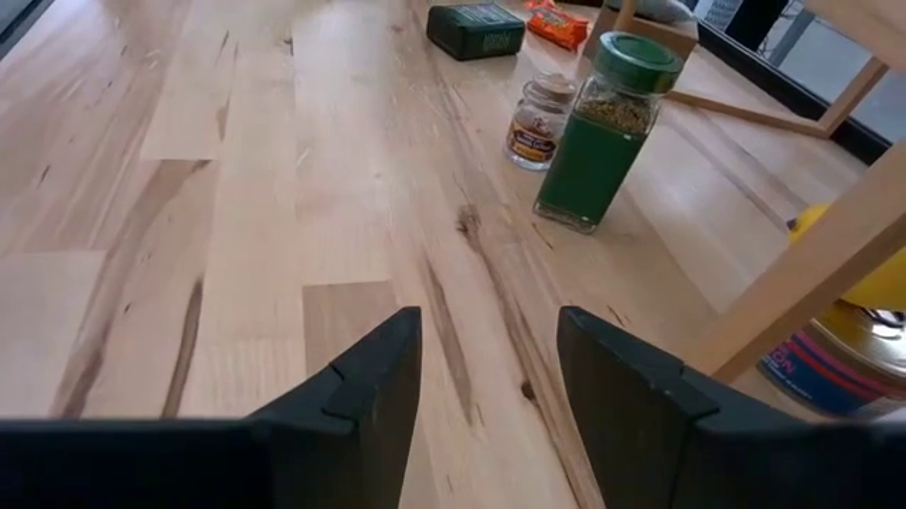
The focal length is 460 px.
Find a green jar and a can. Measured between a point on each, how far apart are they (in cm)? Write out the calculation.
Green jar: pixel (633, 77), depth ≈ 22.4 cm
Can: pixel (835, 366), depth ≈ 20.7 cm
Offset across the image ≈ 16.3 cm
Depth offset = 22.4 - 20.7 = 1.7 cm
Straight-line distance = sqrt(offset across the image^2 + depth offset^2) = sqrt(16.3^2 + 1.7^2) = 16.4 cm
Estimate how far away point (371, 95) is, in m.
0.364
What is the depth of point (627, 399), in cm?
7.4
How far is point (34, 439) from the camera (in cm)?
3.5
